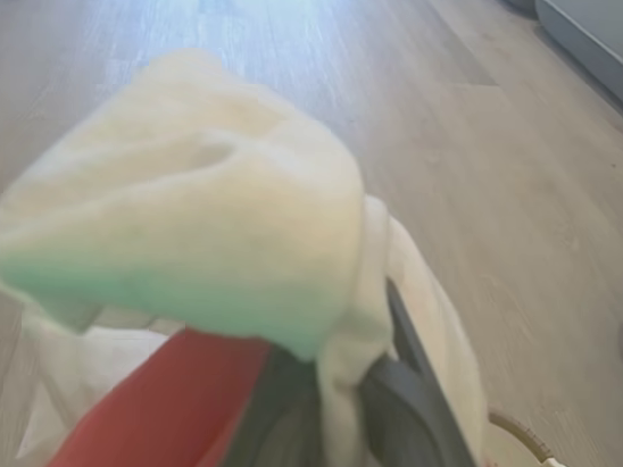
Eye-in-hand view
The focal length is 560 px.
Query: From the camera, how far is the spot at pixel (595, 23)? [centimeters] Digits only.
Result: 136.6
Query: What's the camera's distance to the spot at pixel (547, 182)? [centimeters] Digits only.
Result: 104.7
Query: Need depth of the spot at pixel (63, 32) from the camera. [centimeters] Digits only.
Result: 130.8
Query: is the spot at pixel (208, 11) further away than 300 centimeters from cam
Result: No
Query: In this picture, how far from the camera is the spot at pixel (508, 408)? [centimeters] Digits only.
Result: 65.8
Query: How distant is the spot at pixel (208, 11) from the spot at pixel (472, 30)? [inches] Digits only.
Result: 30.6
